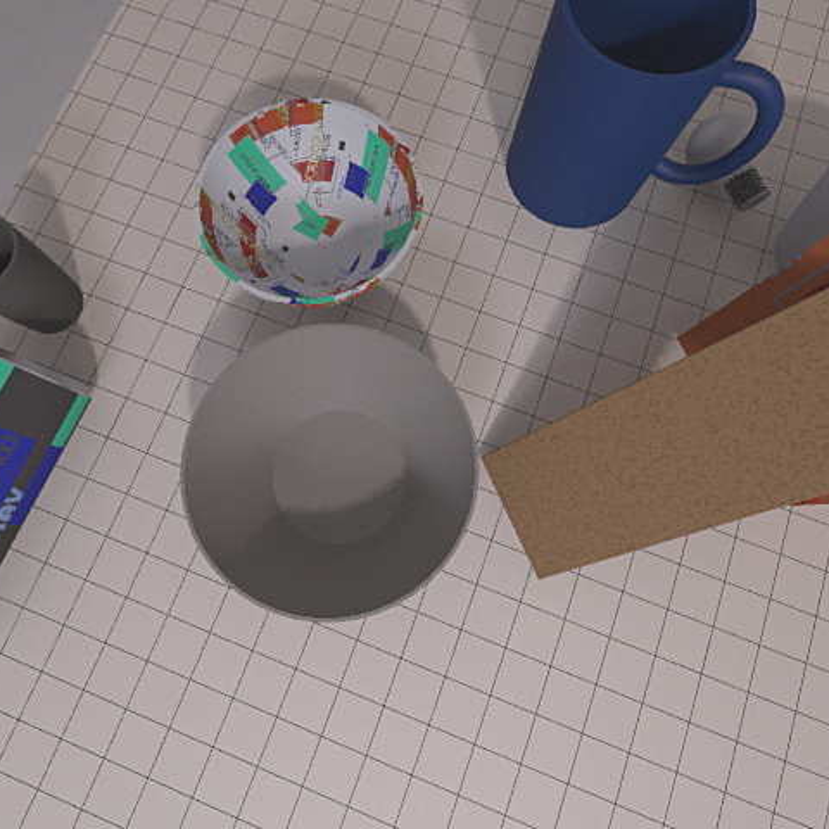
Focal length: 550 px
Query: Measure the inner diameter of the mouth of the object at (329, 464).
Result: ~0.13 meters
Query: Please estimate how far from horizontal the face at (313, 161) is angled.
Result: ~57 deg
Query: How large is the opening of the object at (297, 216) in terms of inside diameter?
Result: ~0.10 meters
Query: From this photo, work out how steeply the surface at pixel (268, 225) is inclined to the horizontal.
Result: ~52 deg
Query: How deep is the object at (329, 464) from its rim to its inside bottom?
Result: ~0.05 meters
